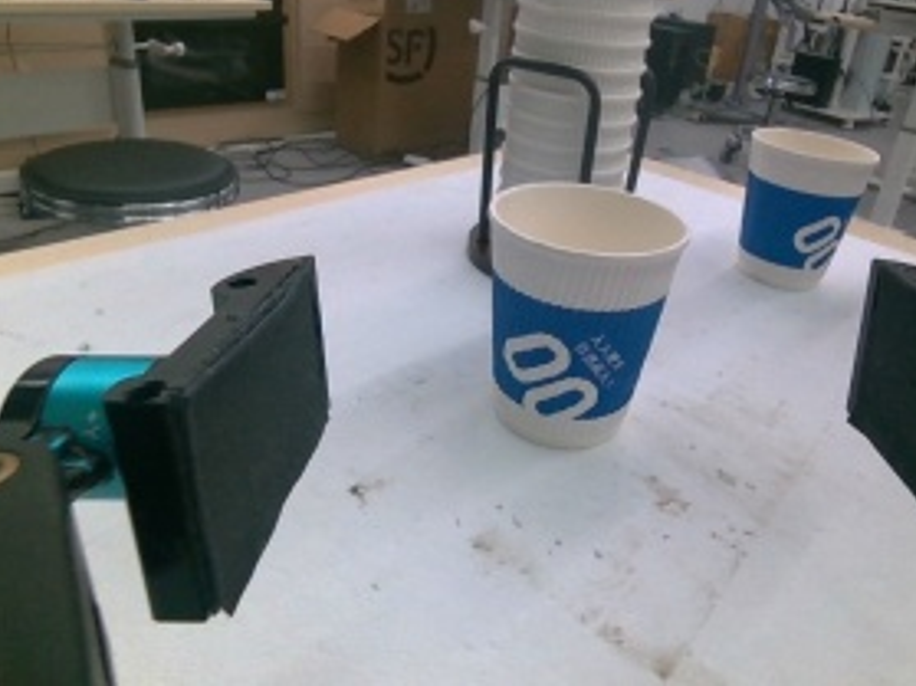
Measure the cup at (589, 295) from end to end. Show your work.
Real span ~ 10.6 cm
Edge pixels: (589, 188), (589, 444)
Apparent span = 444 - 188 = 256 px
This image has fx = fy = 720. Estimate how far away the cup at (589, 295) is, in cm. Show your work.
Distance = focal length * real span / apparent span = 720 * 10.6 / 256 = 29.8 cm
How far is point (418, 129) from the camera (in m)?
2.827
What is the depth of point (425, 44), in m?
2.683
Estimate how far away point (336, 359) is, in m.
0.334
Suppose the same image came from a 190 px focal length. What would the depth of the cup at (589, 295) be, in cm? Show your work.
Distance = focal length * real span / apparent span = 190 * 10.6 / 256 = 7.9 cm
